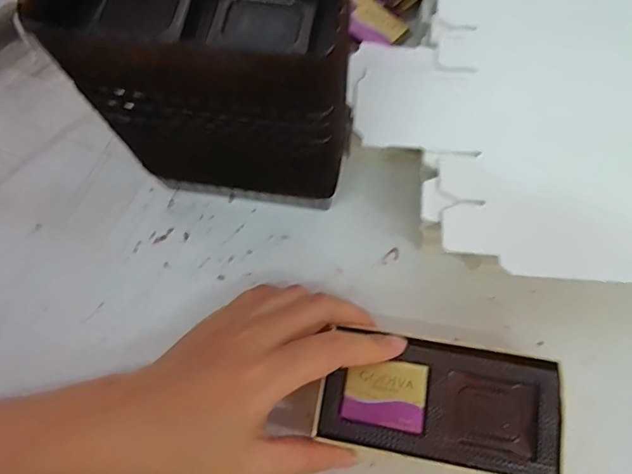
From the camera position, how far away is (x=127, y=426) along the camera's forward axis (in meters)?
0.210

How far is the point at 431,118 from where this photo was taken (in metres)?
0.272

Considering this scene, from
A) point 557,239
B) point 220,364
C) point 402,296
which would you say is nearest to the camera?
point 220,364

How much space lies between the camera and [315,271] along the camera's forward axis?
283 mm

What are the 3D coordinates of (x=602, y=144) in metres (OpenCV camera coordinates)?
(0.158, -0.051, 0.261)

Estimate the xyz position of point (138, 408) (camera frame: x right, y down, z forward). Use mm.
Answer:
(-80, 78, 215)

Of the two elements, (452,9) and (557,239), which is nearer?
(557,239)

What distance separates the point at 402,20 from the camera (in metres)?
0.332

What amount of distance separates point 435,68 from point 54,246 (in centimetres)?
25.8

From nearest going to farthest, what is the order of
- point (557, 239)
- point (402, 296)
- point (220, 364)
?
point (220, 364) → point (557, 239) → point (402, 296)

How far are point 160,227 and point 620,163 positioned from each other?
0.879ft

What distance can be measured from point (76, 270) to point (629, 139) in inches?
12.93

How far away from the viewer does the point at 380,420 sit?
0.746 ft

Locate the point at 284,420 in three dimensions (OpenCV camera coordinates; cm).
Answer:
(-1.7, 10.1, 26.0)

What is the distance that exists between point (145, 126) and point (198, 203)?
0.280ft

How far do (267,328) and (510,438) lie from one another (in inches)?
4.95

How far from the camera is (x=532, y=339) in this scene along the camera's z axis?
268mm

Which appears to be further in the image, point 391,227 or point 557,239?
point 391,227

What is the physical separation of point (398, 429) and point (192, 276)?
14.6 centimetres

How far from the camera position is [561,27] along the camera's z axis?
0.928ft

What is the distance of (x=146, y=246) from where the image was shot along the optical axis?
0.293 metres

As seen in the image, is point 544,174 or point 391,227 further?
point 391,227

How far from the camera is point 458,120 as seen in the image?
0.271 metres
